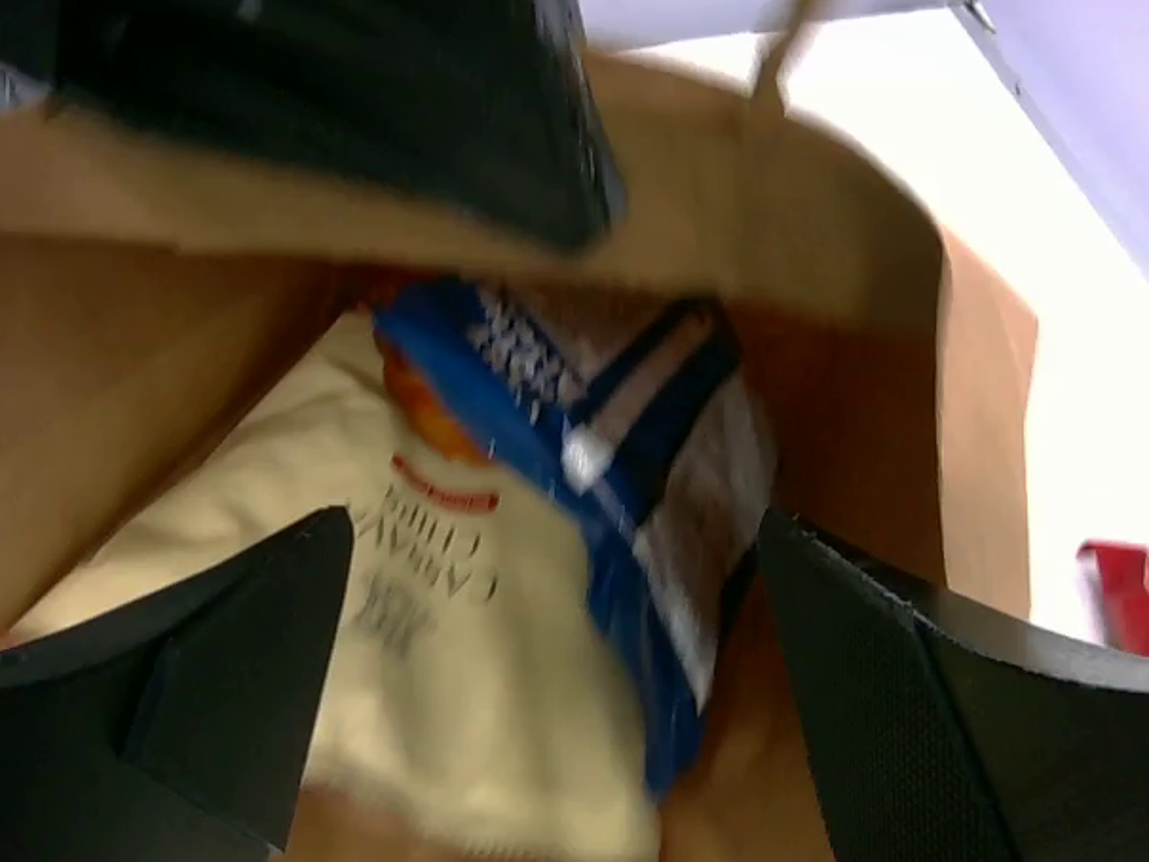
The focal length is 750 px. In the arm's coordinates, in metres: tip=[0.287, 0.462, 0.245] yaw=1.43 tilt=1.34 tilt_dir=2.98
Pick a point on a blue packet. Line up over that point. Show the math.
Blue packet: pixel (606, 395)
Where the gripper would land: (522, 624)
Offset right in the picture: about 0.023 m
Offset up in the picture: about 0.062 m
Picture right, in the arm's axes = (cos(yaw), sin(yaw)) = (cos(1.43), sin(1.43)) = (0.140, 0.990)
Picture up, in the arm's axes = (-sin(yaw), cos(yaw)) = (-0.990, 0.140)
Move = offset right * picture right + offset up * picture up = 0.023 * (0.140, 0.990) + 0.062 * (-0.990, 0.140) = (-0.058, 0.031) m
Target = tip + move = (0.287, 0.462) + (-0.058, 0.031) = (0.229, 0.493) m
Length of the move = sqrt((-0.058)^2 + 0.031^2) = 0.066 m
Already lined up (within 0.02 m)? 0.066 >= 0.02, so no
